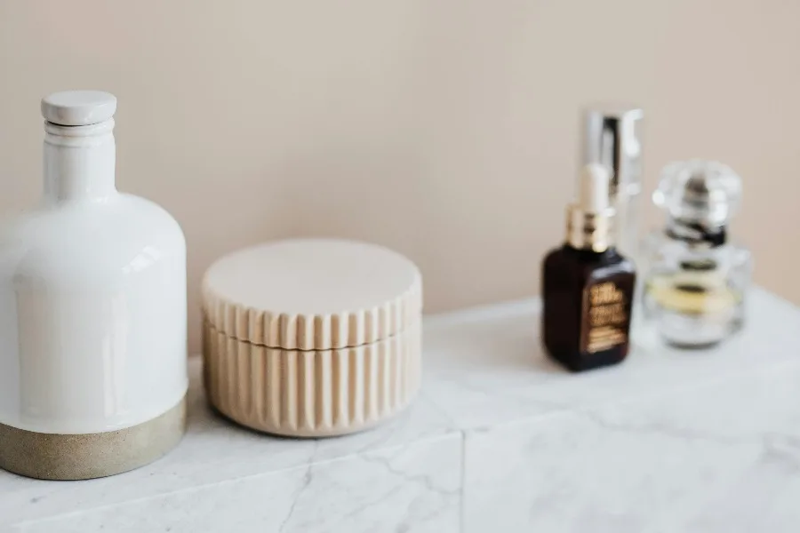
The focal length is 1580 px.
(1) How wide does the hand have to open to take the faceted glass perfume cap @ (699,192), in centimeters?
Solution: 4.4 centimeters
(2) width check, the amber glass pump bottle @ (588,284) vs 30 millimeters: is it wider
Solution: Yes
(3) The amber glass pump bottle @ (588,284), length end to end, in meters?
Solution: 0.106 meters
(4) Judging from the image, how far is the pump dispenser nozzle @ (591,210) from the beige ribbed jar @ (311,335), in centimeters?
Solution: 16.5 centimeters
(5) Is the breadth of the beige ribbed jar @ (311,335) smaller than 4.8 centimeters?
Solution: No
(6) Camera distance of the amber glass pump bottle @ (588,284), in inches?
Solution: 31.6 inches
